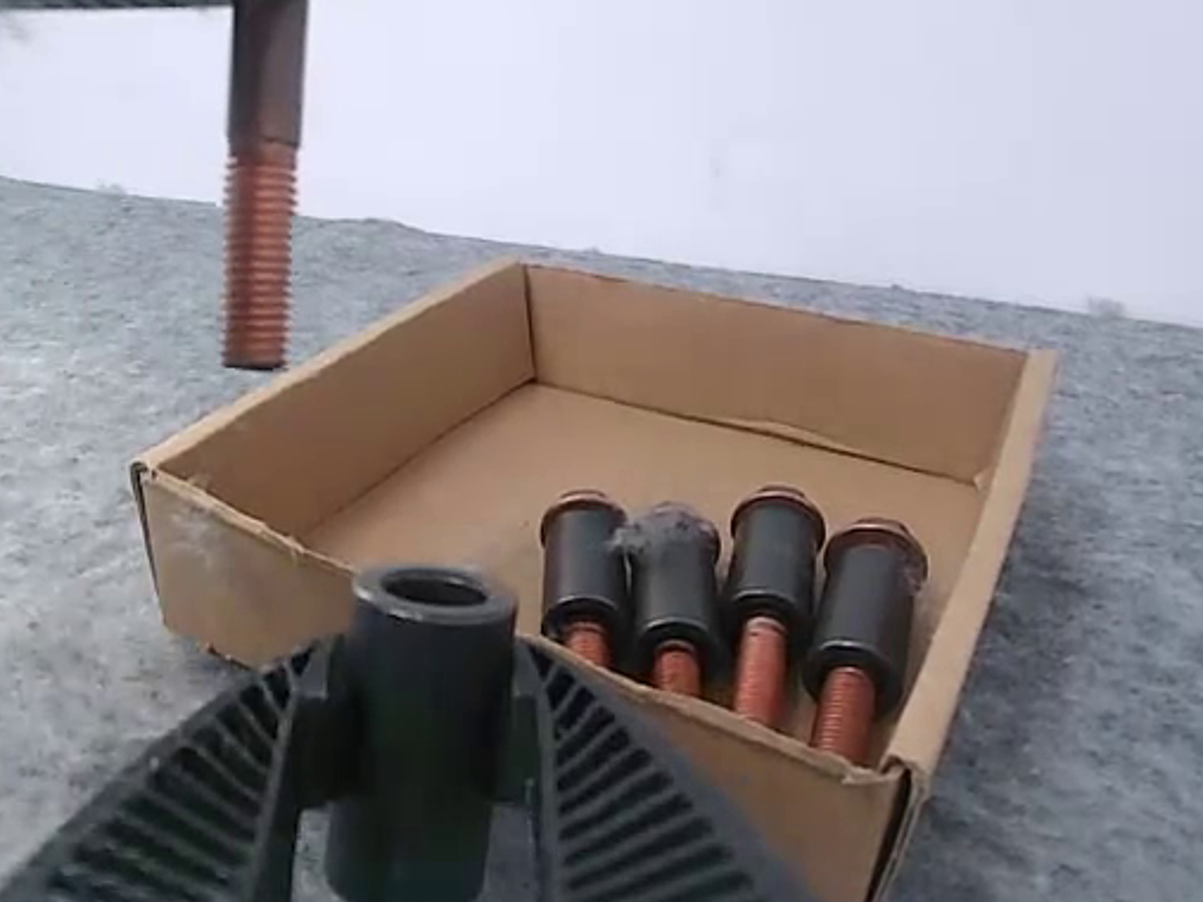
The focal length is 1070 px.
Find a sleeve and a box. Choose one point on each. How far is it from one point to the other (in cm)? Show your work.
Sleeve: at (418, 777), depth ≈ 11.1 cm
Box: at (300, 409), depth ≈ 24.2 cm
Difference across the image ≈ 5.5 cm
Depth difference = 24.2 - 11.1 = 13.1 cm
Distance = √(difference across the image² + depth difference²) = √(5.5² + 13.1²) = 14.2 cm
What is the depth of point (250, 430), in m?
0.228
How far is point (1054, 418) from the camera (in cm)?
30.6
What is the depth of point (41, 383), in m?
0.347
